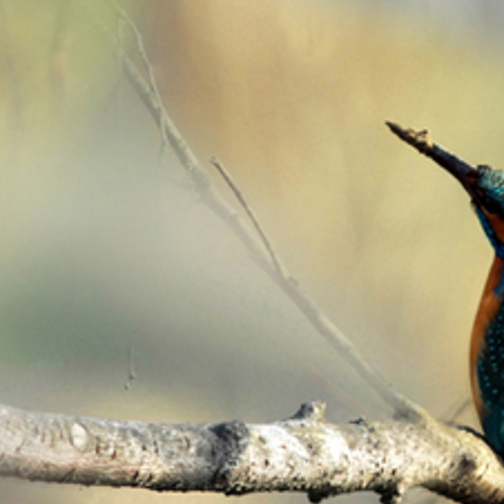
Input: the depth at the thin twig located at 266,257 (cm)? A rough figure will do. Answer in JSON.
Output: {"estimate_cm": 62}
